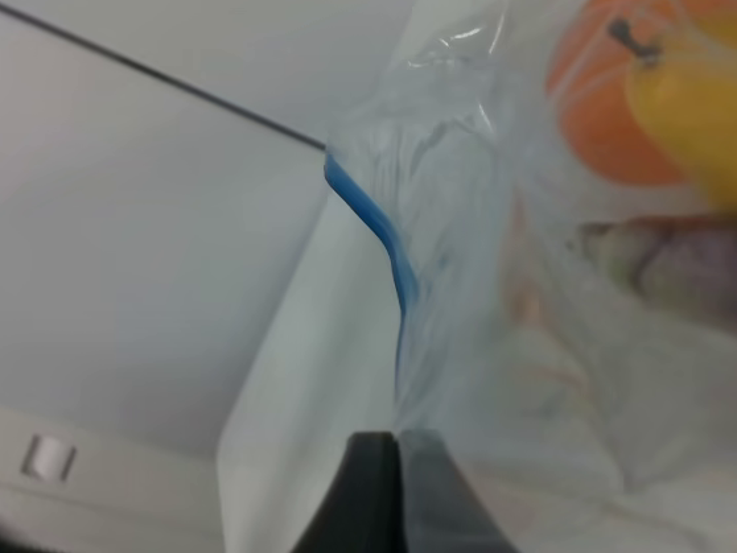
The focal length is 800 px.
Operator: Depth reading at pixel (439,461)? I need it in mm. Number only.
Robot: 105
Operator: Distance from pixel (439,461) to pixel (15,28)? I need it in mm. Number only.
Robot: 655
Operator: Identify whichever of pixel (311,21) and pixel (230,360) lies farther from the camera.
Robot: pixel (230,360)
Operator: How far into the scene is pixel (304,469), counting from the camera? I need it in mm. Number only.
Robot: 556
